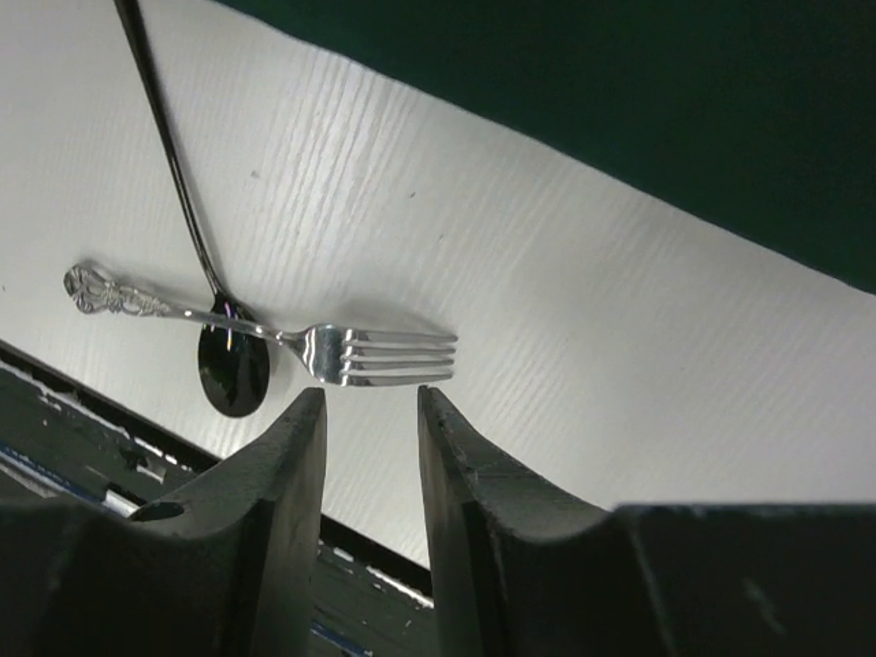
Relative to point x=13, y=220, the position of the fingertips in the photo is lower.
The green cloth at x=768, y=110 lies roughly 16 centimetres from the fingertips.
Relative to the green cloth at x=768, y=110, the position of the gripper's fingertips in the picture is lower.
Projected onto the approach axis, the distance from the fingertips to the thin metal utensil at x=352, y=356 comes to 7 centimetres.
